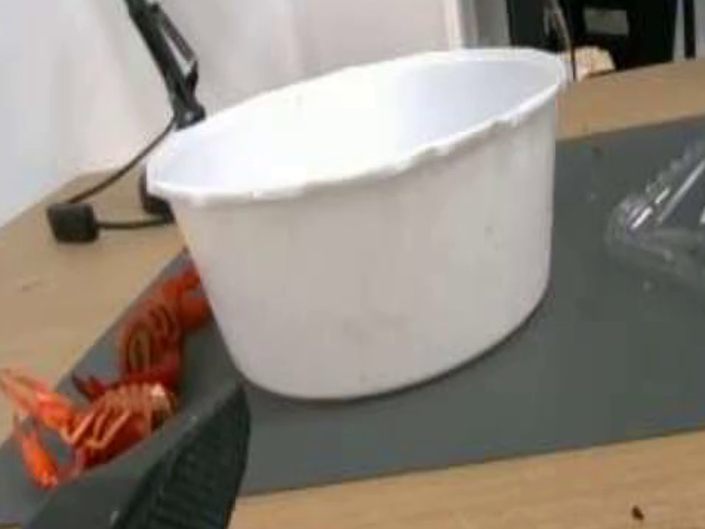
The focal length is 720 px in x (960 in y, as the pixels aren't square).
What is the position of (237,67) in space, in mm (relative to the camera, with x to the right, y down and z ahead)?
(-130, -173, 905)

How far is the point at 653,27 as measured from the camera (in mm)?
2503

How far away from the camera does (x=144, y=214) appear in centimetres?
76.3

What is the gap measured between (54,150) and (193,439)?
0.947 meters

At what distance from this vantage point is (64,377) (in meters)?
0.471

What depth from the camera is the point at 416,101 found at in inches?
19.63

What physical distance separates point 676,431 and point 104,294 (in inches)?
17.76

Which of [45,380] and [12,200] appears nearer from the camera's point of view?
[45,380]

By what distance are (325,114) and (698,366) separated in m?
0.288

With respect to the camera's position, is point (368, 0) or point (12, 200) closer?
point (368, 0)

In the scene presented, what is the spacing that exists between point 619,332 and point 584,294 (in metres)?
0.047

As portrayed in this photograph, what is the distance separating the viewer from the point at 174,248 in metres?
0.650

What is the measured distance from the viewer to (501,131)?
1.031ft

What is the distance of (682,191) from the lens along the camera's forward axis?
1.354 ft

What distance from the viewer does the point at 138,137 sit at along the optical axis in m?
0.954

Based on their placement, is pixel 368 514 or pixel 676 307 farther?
pixel 676 307

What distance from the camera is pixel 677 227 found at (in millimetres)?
388

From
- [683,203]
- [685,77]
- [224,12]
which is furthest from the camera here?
[224,12]

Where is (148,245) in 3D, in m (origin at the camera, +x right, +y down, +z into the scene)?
(-0.173, -0.011, 0.673)

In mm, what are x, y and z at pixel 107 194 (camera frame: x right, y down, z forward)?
(-265, -56, 868)

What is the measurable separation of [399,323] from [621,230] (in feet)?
0.538

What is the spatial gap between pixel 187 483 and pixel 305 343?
0.247 meters

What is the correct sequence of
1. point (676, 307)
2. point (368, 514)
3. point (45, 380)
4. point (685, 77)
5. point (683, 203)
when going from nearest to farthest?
point (368, 514) → point (676, 307) → point (683, 203) → point (45, 380) → point (685, 77)
